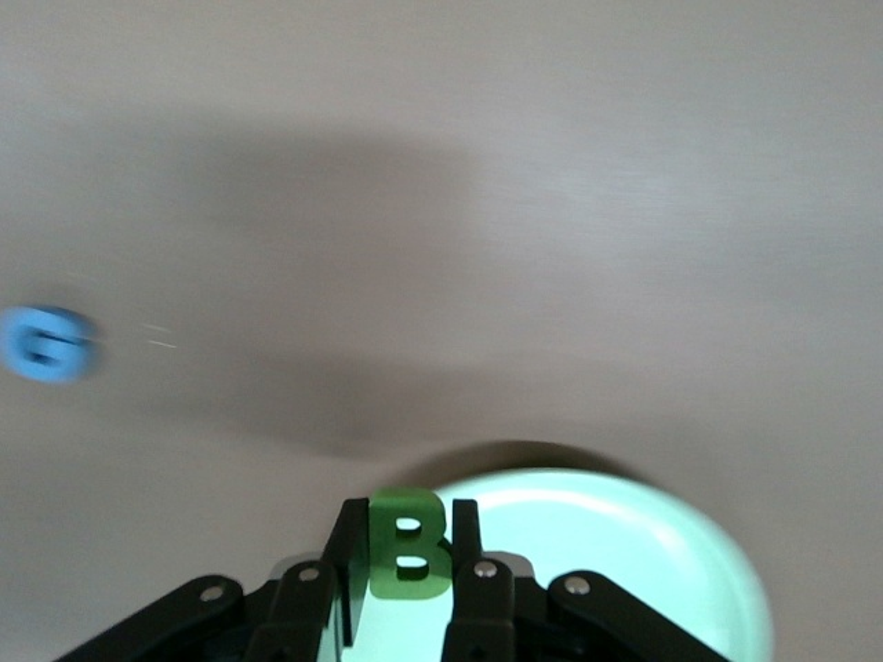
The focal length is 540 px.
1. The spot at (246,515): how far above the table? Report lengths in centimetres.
0.0
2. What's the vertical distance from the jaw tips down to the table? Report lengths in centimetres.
7.1
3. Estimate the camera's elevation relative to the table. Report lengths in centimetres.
21.5
